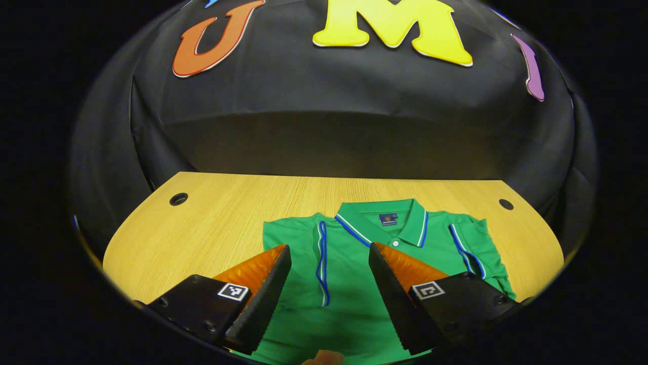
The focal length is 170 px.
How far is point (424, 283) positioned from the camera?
6.2 centimetres

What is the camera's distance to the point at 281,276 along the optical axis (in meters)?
0.102

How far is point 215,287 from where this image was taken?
5.5 cm

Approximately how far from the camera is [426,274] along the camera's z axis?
7.2cm

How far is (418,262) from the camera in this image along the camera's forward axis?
0.089 metres

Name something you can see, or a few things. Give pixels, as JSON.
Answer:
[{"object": "wooden table", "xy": [202, 228]}, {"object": "green polo shirt", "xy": [354, 304]}]

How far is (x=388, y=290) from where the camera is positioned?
78 millimetres
